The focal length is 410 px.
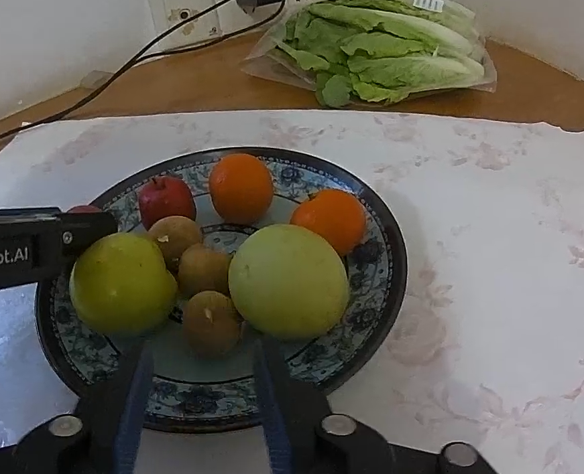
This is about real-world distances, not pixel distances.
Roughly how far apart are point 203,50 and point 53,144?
0.853 ft

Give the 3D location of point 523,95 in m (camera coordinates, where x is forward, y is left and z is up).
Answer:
(0.361, -0.245, 0.141)

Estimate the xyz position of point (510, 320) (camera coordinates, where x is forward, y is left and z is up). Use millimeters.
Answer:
(171, -104, -37)

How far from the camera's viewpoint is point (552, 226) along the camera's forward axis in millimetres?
212

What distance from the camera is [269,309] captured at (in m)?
0.15

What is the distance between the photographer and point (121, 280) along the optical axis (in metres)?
0.15

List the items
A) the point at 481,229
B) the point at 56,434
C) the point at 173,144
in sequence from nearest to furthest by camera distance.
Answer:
the point at 56,434 < the point at 481,229 < the point at 173,144

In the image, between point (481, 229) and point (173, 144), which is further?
point (173, 144)

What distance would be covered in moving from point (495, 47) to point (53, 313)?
1.922ft

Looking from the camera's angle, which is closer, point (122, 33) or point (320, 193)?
point (320, 193)

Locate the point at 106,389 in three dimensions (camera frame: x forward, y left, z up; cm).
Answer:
(8.5, 4.2, -3.6)

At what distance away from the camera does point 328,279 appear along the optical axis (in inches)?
5.81

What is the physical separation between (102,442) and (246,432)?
83 mm

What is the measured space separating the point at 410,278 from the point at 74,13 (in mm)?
492

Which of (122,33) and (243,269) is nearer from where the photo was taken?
(243,269)

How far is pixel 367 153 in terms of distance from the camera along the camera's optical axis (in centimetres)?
27.7

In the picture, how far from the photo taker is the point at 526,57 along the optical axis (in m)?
0.46

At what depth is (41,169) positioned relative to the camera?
0.966 feet

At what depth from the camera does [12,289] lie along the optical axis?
19.6cm

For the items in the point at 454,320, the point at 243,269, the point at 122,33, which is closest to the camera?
the point at 243,269

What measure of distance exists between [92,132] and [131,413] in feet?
1.08

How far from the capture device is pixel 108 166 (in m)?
0.29

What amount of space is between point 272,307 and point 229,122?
0.22m
